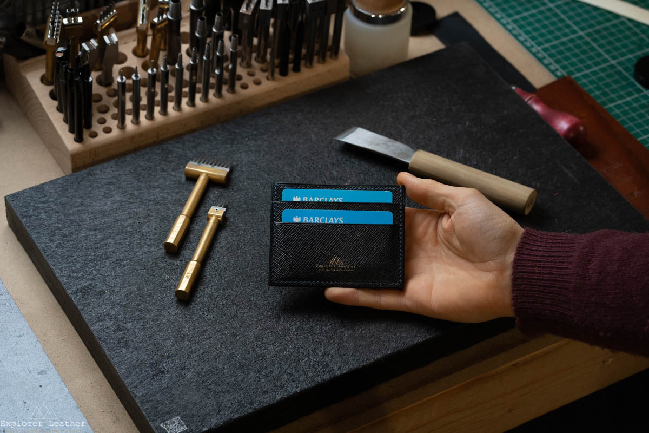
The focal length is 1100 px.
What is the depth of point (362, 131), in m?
0.994
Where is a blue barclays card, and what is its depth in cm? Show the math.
Pixel: (336, 217)
Edges: (282, 215), (390, 217)
Size in pixels = sqrt((390 - 282)^2 + (217 - 215)^2) = 108 px
Physical size: about 8.8 cm
Depth = focal length * physical size / size in pixels = 1100 * 8.8 / 108 = 89.6 cm
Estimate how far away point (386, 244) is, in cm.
88.1
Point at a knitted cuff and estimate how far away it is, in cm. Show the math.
Pixel: (544, 282)
Edges: (540, 332), (548, 232)
Size in pixels = sqrt((548 - 540)^2 + (332 - 232)^2) = 100 px
Physical size: about 7.8 cm
Depth = focal length * physical size / size in pixels = 1100 * 7.8 / 100 = 85.8 cm
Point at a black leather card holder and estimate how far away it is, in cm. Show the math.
Pixel: (337, 243)
Edges: (270, 244), (402, 243)
Size in pixels = sqrt((402 - 270)^2 + (244 - 243)^2) = 132 px
Physical size: about 10.6 cm
Depth = focal length * physical size / size in pixels = 1100 * 10.6 / 132 = 88.3 cm
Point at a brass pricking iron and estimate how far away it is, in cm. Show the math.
Pixel: (200, 253)
Edges: (179, 299), (220, 204)
Size in pixels = sqrt((220 - 179)^2 + (299 - 204)^2) = 103 px
Physical size: about 8.4 cm
Depth = focal length * physical size / size in pixels = 1100 * 8.4 / 103 = 89.7 cm
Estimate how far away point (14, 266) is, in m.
0.941
